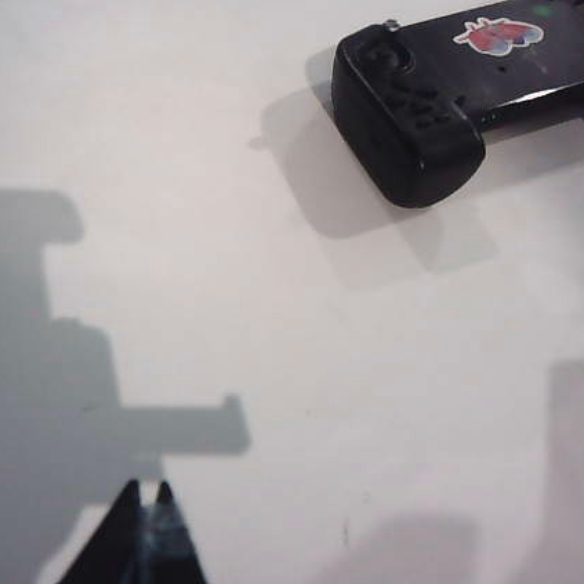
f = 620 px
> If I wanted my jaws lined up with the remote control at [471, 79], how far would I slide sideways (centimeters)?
Probably 14.9 centimeters to the right.
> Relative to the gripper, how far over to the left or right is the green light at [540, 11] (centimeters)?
From here, 20.3 centimeters to the right.
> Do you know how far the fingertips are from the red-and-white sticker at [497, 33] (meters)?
About 0.358 meters straight-line.
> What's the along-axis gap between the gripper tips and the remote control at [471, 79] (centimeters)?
Close to 27.8 centimeters.
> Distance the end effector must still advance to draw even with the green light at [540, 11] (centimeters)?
It's 33.1 centimeters.
